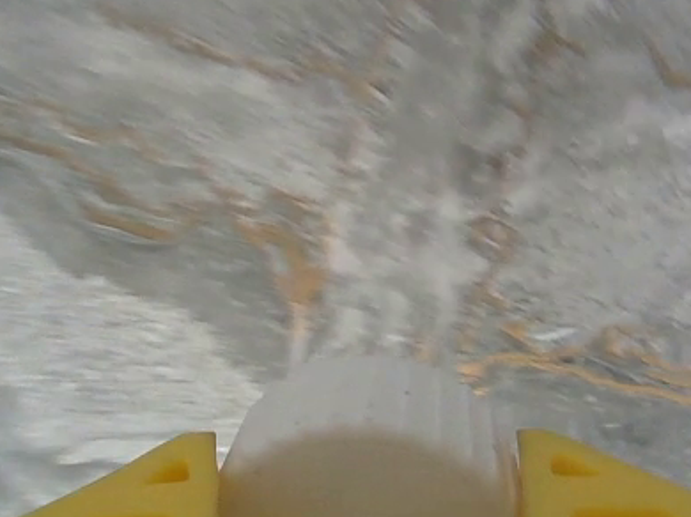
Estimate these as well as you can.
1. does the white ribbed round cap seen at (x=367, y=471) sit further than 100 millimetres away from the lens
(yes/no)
No.
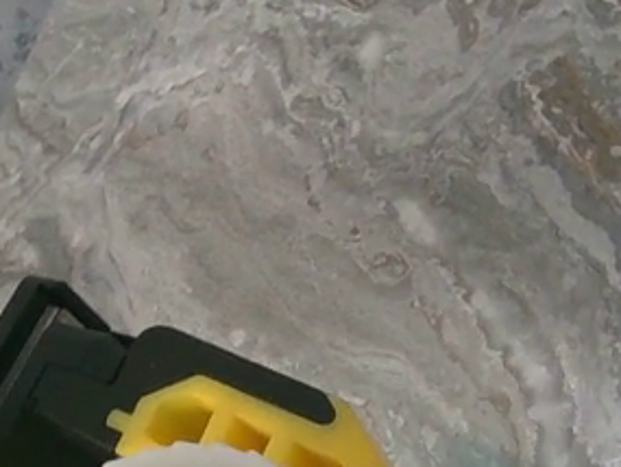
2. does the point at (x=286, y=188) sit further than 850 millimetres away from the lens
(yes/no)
No.
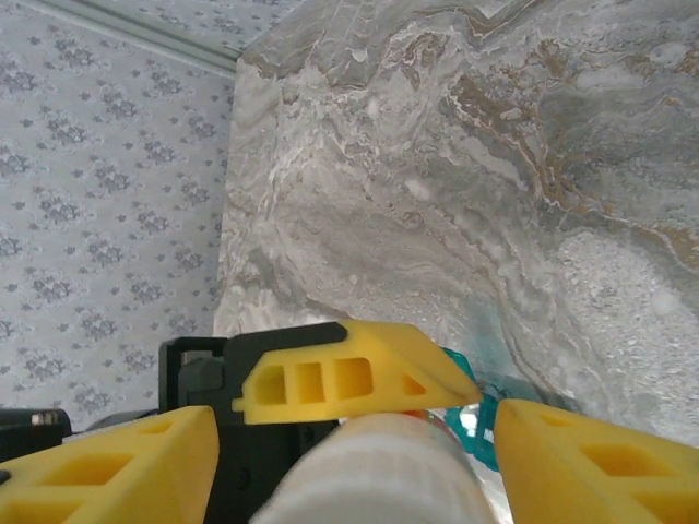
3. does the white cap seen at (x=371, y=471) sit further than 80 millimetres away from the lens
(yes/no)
No.
